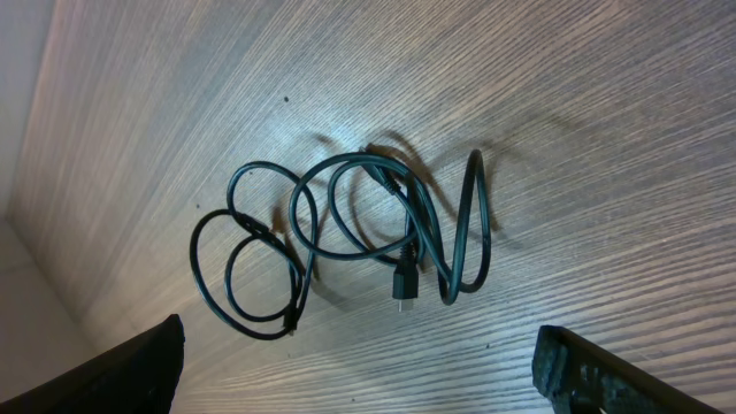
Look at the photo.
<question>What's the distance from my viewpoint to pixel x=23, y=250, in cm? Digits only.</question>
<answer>78.4</answer>
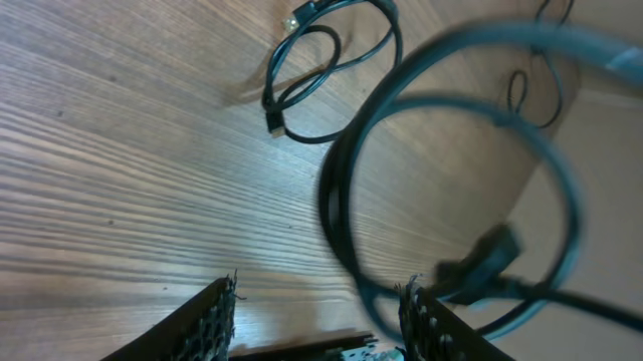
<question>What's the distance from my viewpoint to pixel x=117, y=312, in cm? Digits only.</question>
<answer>29.4</answer>
